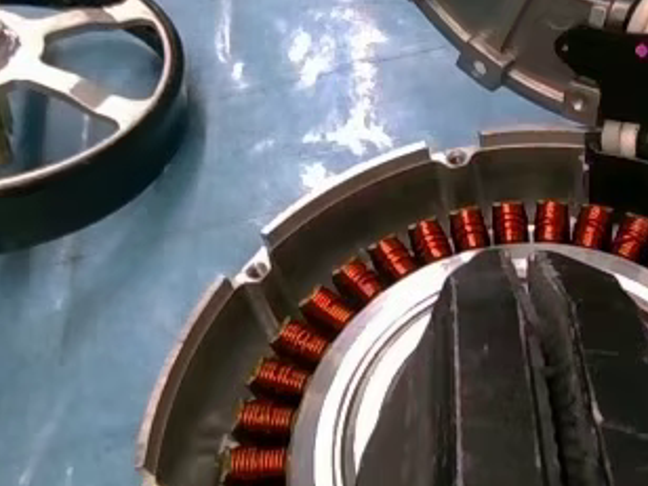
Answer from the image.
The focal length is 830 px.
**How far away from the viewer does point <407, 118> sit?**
Estimated at 0.175 m.

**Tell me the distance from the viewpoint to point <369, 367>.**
It's 0.113 m away.

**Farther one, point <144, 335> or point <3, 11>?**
I'd go with point <3, 11>.

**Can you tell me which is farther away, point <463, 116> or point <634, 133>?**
Point <463, 116> is further away.

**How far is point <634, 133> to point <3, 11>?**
I get 0.135 m.

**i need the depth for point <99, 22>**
Its depth is about 0.188 m.

